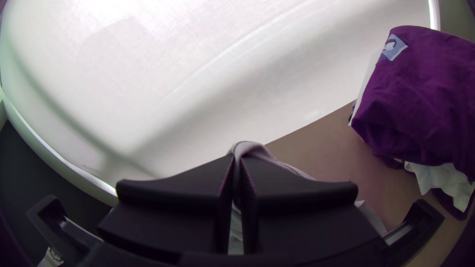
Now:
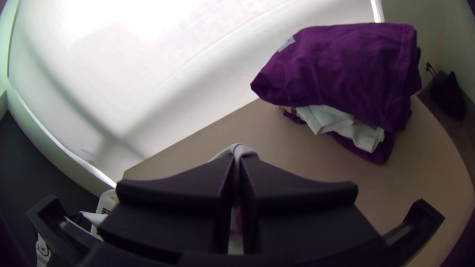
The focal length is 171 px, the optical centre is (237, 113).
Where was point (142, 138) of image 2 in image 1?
[152, 159]
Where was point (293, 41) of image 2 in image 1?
[405, 45]
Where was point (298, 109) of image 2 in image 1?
[412, 162]
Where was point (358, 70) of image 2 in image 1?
out of view
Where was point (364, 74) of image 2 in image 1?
out of view
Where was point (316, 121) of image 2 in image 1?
[430, 180]
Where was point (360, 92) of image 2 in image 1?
out of view
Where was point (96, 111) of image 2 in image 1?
[92, 128]
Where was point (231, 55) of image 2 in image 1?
[283, 51]
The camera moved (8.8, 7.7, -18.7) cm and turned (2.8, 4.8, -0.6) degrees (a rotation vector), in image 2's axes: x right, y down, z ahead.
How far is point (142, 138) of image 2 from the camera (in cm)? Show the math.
Same point in image 1: (152, 159)
Lens distortion: too large to triangulate
Estimated depth: about 72.6 cm
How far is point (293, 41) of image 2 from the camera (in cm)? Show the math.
Same point in image 1: (405, 45)
Lens distortion: too large to triangulate
Estimated depth: about 33.6 cm
